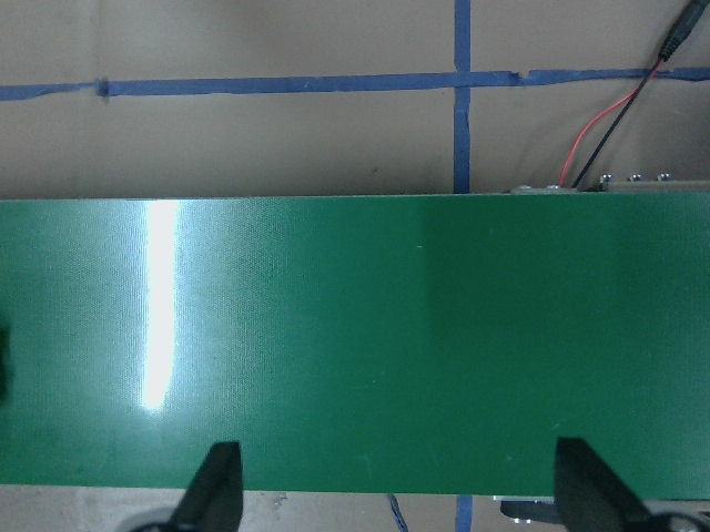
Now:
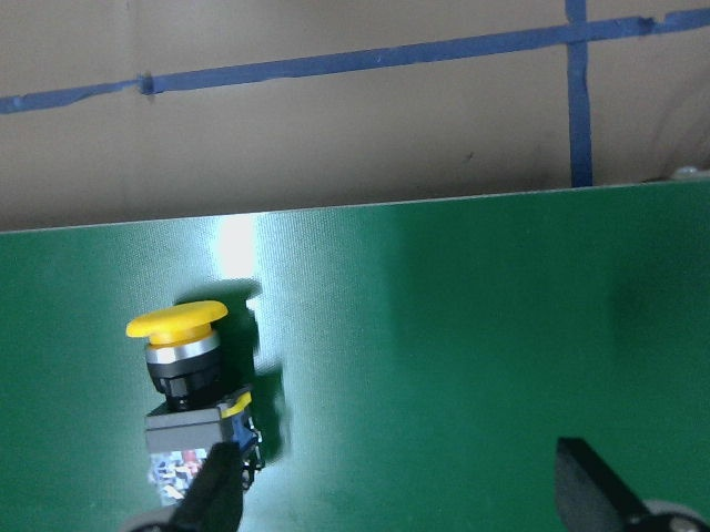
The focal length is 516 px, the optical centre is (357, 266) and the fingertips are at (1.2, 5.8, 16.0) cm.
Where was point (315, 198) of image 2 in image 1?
[248, 195]
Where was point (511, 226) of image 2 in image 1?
[413, 221]
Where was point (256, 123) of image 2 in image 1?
[198, 129]
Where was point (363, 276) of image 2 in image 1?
[293, 258]
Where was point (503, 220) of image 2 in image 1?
[406, 215]
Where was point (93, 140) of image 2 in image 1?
[50, 131]
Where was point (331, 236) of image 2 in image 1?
[261, 222]
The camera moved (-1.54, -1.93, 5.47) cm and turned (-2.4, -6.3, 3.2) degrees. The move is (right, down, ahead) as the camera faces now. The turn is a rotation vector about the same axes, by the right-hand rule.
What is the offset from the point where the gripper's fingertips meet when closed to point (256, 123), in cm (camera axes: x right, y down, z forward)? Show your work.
In image 1: (198, 129)
Lens distortion: small
Corrected for the turn = (198, 129) rotated by (2.4, 6.3, -3.2) degrees = (249, 117)
Disparity in x = 249 - 256 = -7 px, too small to triangulate
Estimated depth ≈ 29.0 cm
Right of the camera = (x - centre x) * depth / focal length = (256 - 357) * 29.0 / 516 = -5.7 cm
Down from the camera = (y - centre y) * depth / focal length = (123 - 266) * 29.0 / 516 = -8.0 cm
From the fingertips = (right, down, depth) - fingertips = (-5.7, -8.0, 29.0) - (1.2, 5.8, 16.0) = (-6.9, -13.8, 13.0) cm
Would the fingertips close on that exact spot? no
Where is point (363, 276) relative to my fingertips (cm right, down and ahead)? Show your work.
In image 1: (293, 258)
Lens distortion: small
Corrected for the turn = (293, 258) rotated by (2.4, 6.3, -3.2) degrees = (349, 238)
Disparity in y = 238 - 276 = -38 px
Pixels from centre = 238 - 266 = -28 px
Depth = (focal length * move down - pixels from centre * move ahead) / disparity = (516 * (-1.93) - (-28) * 5.47) / (-38) = (-995.88 - (-153.16)) / (-38) = -842.72 / (-38) = 22.2 cm
Right of the camera = (x - centre x) * depth / focal length = (363 - 357) * 22.2 / 516 = 0.3 cm
Down from the camera = (y - centre y) * depth / focal length = (276 - 266) * 22.2 / 516 = 0.4 cm
From the fingertips = (right, down, depth) - fingertips = (0.3, 0.4, 22.2) - (1.2, 5.8, 16.0) = (-0.9, -5.4, 6.2) cm
Would the fingertips close on that exact spot? no
